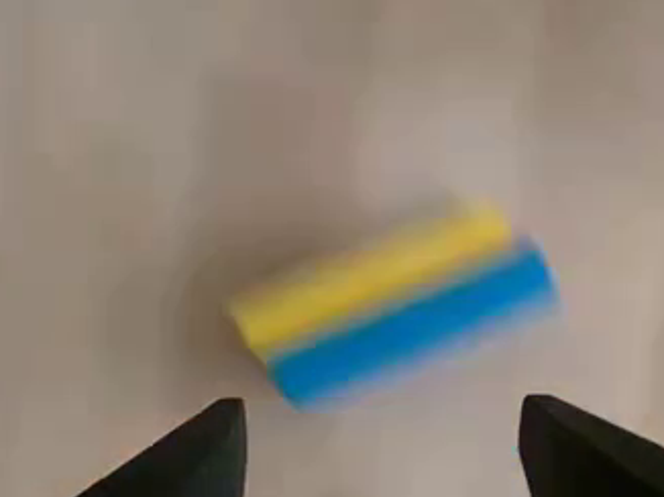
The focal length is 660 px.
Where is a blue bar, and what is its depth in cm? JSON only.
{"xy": [394, 337], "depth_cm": 16.9}
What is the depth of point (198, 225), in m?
0.19
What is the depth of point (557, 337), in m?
0.20
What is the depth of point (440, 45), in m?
0.19
